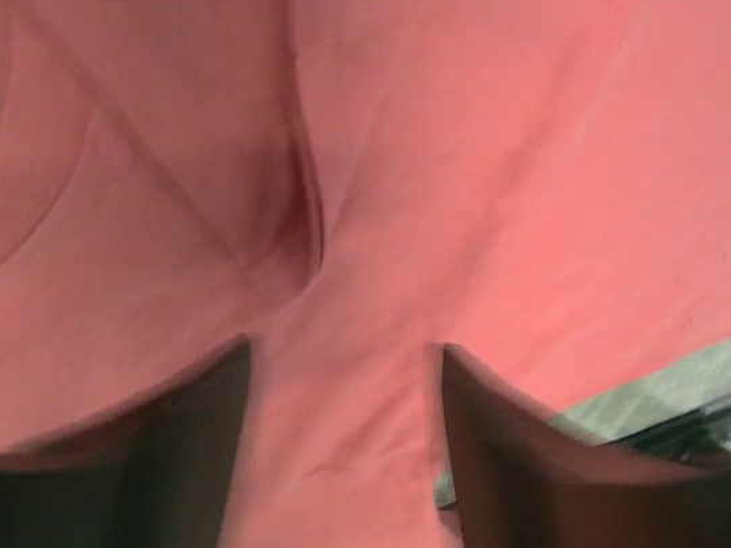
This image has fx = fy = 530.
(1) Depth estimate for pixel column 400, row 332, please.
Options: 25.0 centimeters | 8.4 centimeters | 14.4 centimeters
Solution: 25.0 centimeters
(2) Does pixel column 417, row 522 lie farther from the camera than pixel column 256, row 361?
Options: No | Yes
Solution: Yes
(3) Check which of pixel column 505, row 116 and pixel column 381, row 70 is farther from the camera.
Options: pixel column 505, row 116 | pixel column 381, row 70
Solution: pixel column 505, row 116
